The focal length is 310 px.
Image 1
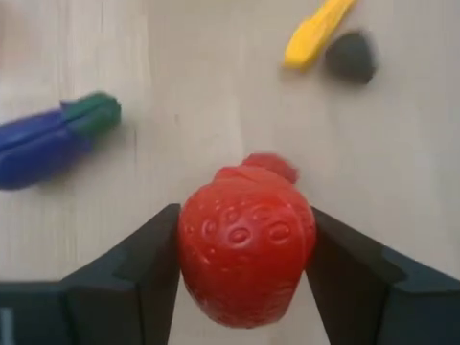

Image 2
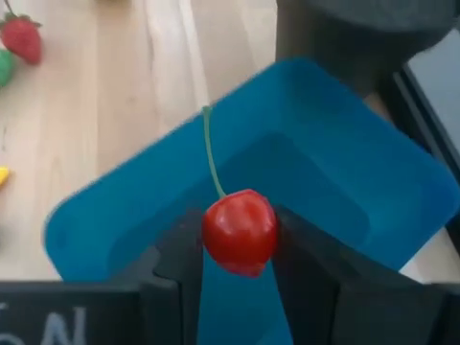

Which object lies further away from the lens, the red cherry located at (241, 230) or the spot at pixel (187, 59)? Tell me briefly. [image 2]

The spot at pixel (187, 59), by depth.

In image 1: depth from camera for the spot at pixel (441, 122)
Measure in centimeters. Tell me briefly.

Close to 16.9 cm.

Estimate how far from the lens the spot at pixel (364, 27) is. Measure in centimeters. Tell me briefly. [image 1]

It's 18.0 cm away.

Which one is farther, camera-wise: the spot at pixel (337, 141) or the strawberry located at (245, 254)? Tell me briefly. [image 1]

The spot at pixel (337, 141) is deeper.

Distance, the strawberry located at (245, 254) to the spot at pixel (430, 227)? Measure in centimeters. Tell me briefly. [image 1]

About 12.7 cm.

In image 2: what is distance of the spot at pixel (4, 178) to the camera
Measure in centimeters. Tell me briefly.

About 21.5 cm from the camera.

